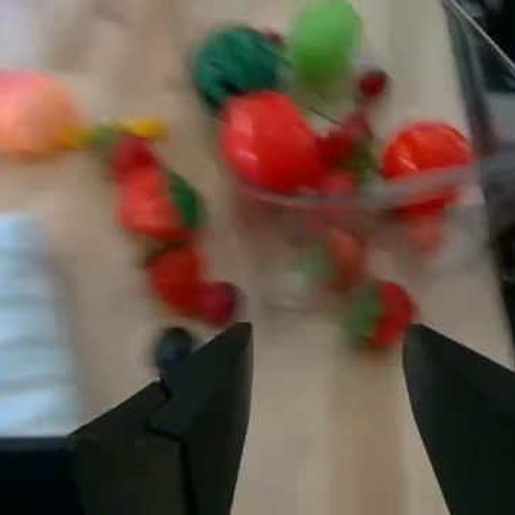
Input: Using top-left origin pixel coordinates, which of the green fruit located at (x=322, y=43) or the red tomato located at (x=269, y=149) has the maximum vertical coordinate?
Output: the red tomato
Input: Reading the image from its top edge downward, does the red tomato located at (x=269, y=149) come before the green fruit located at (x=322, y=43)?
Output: no
